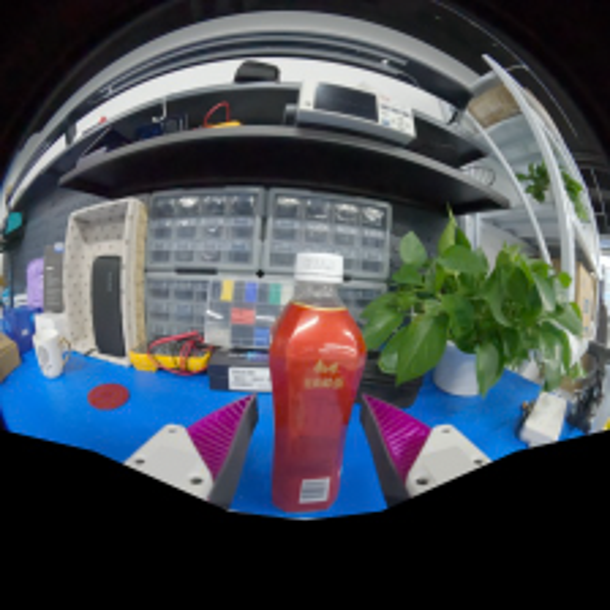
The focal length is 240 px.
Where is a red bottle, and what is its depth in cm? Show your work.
Location: (317, 404)
Endpoints: (273, 382), (358, 382)
Apparent span = 358 - 273 = 85 px
True span ~ 5.1 cm
Distance from the camera = focal length * true span / apparent span = 240 * 5.1 / 85 = 14.4 cm
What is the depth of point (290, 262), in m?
0.49
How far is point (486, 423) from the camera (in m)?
0.26
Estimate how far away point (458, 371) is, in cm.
36.9
